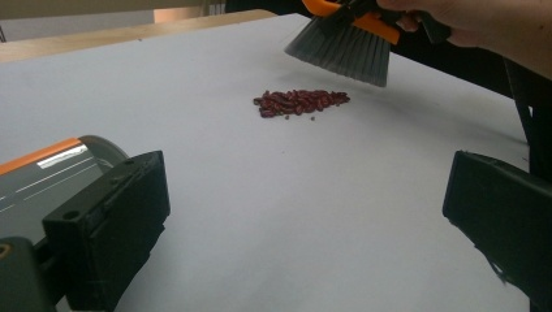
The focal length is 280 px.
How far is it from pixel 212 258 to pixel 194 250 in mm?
13

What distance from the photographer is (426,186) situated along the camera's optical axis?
0.271 metres

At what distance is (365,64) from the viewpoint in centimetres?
36.2

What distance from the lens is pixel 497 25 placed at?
0.939 feet

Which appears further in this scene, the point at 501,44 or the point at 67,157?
the point at 501,44

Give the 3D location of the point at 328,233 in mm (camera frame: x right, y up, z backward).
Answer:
(39, -57, -208)

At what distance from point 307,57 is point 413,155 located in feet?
0.578

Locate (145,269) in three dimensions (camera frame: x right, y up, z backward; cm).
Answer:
(-7.7, -6.7, -16.4)

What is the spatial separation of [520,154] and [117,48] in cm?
53.6

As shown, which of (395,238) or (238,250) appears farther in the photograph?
(395,238)

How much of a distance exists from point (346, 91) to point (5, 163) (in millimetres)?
364

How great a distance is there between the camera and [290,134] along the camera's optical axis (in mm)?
294

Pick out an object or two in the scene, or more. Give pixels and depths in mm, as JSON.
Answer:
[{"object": "brush bristles", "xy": [341, 50], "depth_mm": 356}, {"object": "dustpan", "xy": [46, 176], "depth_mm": 193}, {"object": "beans", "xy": [300, 102], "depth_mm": 342}]

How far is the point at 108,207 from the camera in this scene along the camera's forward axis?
0.062 meters

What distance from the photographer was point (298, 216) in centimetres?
21.6

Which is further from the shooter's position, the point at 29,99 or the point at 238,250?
the point at 29,99

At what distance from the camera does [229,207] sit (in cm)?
21.0

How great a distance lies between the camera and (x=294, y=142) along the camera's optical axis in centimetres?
28.5
